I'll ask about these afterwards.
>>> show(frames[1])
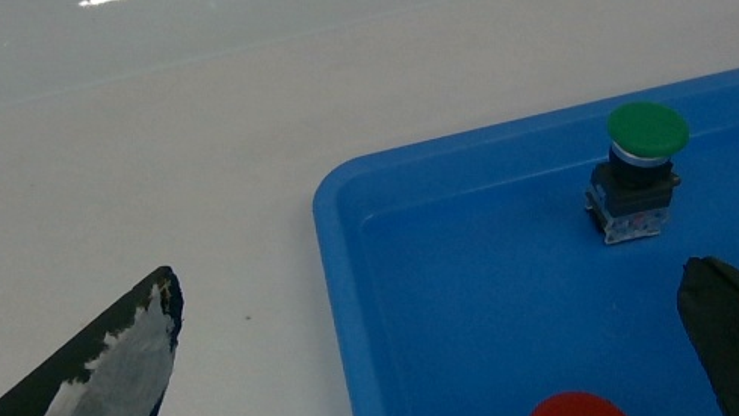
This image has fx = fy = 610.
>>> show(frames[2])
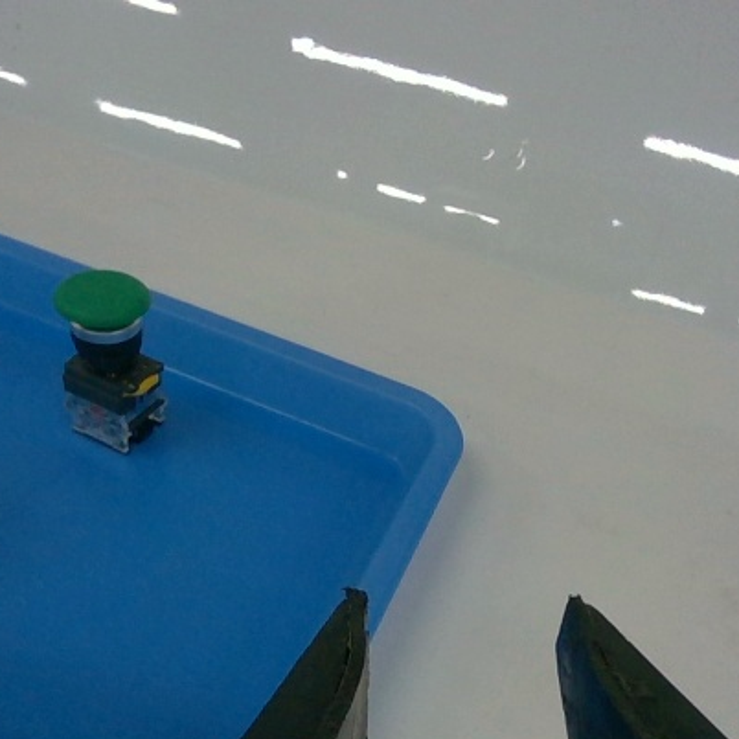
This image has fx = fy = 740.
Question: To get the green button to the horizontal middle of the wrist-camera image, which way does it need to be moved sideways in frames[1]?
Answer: left

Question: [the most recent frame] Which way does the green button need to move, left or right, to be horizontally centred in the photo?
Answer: right

